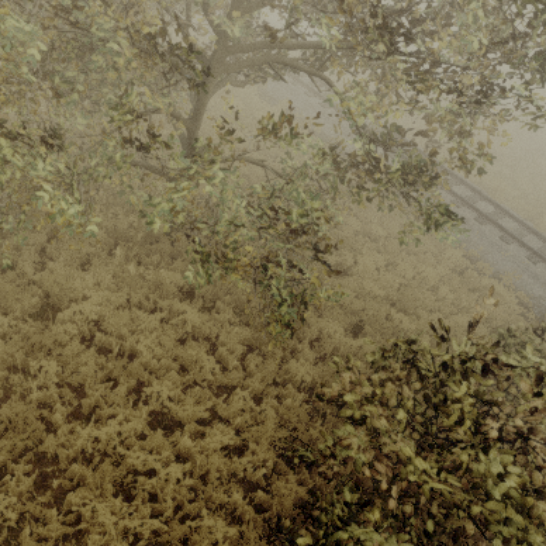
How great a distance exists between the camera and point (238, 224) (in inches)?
235

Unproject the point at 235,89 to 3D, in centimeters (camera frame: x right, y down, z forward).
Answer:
(-153, -727, 1744)

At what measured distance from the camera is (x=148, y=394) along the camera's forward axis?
716 centimetres

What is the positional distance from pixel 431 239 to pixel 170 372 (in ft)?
32.7

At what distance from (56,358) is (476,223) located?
13771 mm

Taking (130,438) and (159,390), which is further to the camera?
(159,390)

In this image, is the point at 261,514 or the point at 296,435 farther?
the point at 296,435

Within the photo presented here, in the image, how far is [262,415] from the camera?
7759mm

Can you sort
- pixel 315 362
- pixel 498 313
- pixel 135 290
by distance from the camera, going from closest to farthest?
1. pixel 135 290
2. pixel 315 362
3. pixel 498 313

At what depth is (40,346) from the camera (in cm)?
690

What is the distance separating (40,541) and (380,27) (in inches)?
294

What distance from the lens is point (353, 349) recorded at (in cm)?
946

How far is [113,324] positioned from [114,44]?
178 inches

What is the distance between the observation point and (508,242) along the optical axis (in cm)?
1527

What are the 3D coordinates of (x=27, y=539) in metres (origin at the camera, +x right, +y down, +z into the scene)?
(-2.81, 3.02, 5.05)

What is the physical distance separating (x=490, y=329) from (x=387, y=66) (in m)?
8.51

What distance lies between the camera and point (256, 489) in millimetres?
7082

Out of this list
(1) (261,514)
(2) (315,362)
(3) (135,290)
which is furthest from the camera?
(2) (315,362)

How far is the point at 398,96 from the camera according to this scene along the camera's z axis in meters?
7.02

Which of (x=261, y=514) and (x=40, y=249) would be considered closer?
(x=261, y=514)

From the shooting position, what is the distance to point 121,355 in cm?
783

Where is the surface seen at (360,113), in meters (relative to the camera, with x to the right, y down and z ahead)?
(1.16, -2.15, 6.07)

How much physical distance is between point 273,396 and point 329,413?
1.15 m
